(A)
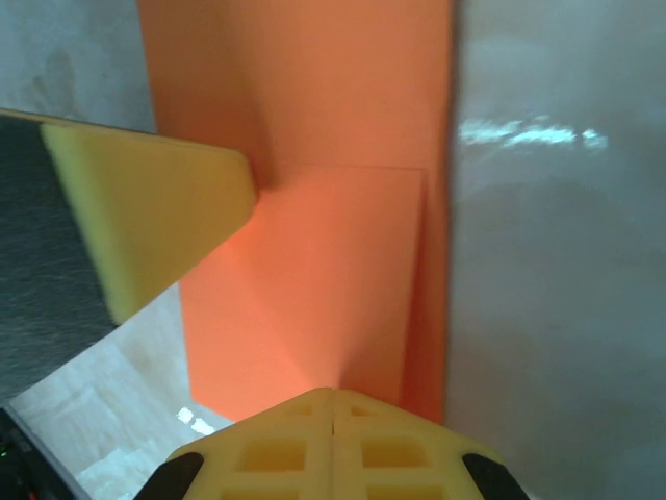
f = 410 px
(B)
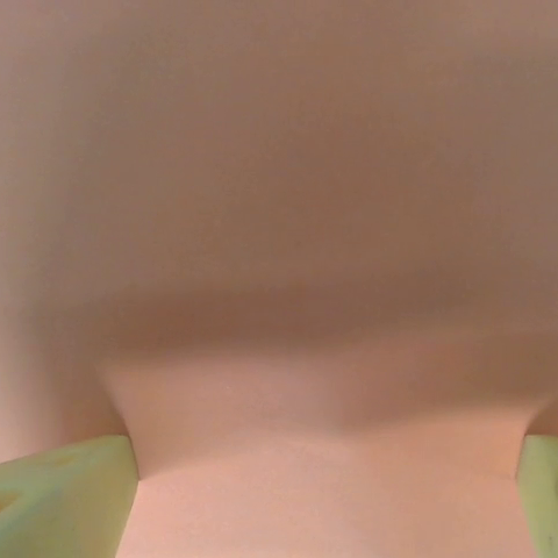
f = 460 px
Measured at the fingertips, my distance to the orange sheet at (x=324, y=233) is 0.05 m.
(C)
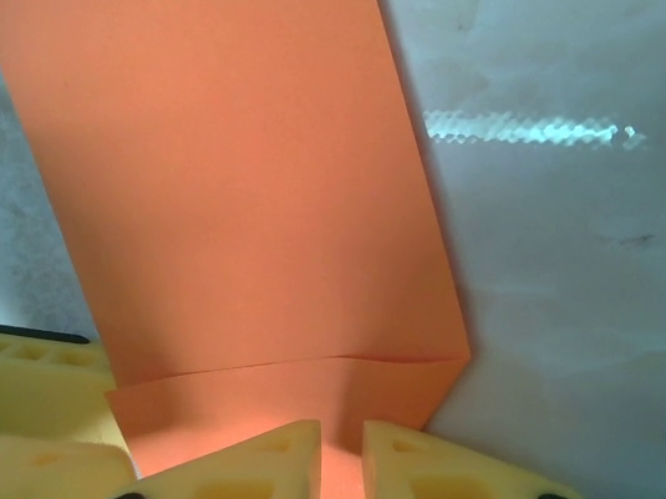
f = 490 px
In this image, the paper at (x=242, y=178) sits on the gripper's left.
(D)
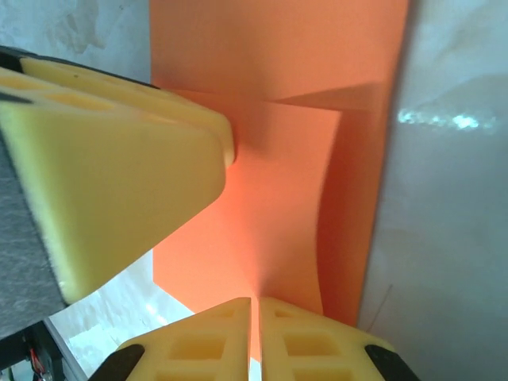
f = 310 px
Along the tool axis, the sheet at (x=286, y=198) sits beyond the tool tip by 0.01 m.
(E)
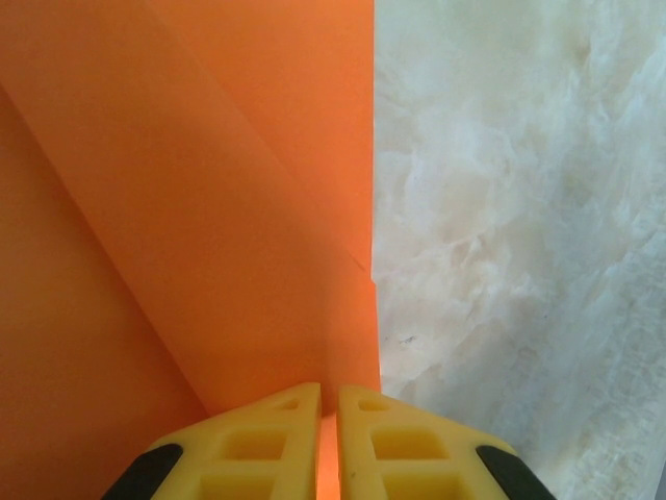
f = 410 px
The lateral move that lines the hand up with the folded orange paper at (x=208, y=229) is 0.02 m to the left.
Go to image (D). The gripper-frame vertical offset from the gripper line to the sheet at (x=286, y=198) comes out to 0.03 m up.
